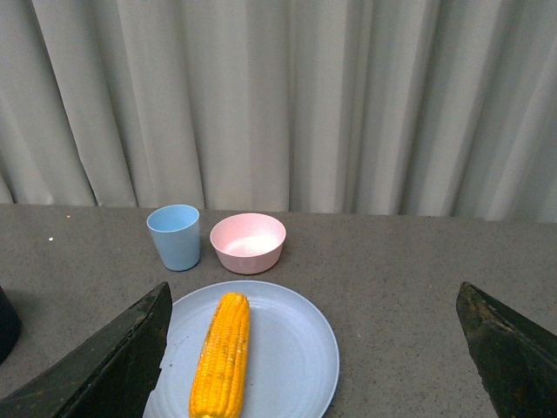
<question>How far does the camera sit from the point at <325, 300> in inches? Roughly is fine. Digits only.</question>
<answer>19</answer>
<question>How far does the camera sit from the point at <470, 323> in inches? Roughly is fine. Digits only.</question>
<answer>4</answer>
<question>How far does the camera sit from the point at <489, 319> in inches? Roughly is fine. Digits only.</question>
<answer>3</answer>
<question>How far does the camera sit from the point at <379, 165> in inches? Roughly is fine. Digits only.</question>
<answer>26</answer>
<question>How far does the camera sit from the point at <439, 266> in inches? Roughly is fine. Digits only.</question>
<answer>21</answer>
